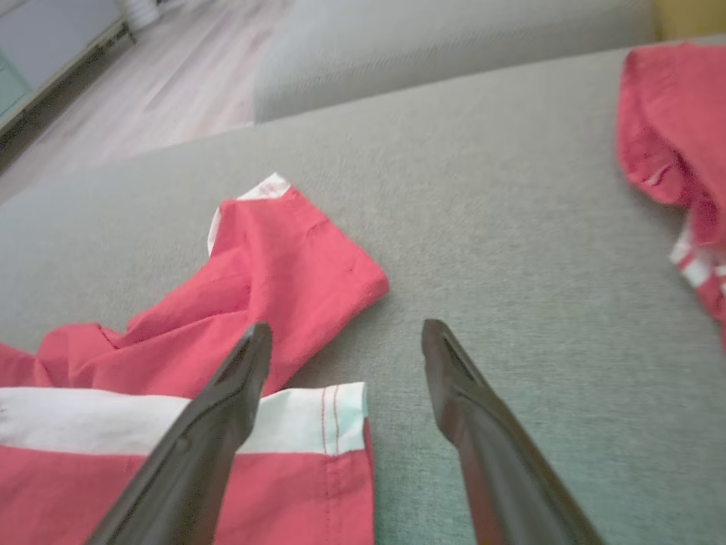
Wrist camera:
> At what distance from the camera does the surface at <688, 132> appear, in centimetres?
Approximately 18.6cm.
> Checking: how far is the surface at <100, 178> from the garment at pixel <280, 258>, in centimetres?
Straight line: 35.9cm.
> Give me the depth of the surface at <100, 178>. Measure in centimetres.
That's 42.7cm.
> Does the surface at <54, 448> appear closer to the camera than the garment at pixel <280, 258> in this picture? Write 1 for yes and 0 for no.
1
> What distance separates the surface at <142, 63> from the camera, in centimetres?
About 217.4cm.
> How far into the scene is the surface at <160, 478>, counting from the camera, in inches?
2.3in or so.
